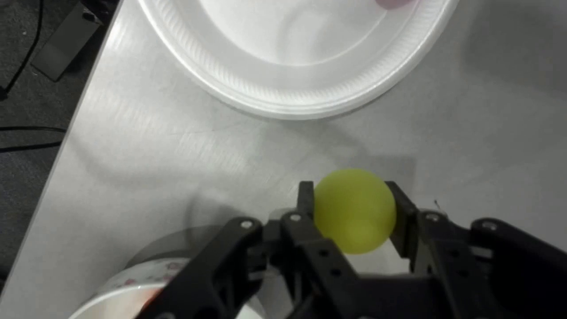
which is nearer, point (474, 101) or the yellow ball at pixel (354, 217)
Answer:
It's the yellow ball at pixel (354, 217).
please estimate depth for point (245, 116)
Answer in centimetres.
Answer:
Estimated at 26.6 centimetres.
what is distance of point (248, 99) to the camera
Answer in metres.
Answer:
That's 0.239 metres.
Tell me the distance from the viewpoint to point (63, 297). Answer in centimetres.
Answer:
Maybe 31.2 centimetres.
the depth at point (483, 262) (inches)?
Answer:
Maybe 4.5 inches.
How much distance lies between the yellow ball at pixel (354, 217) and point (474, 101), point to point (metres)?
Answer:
roughly 0.209 metres
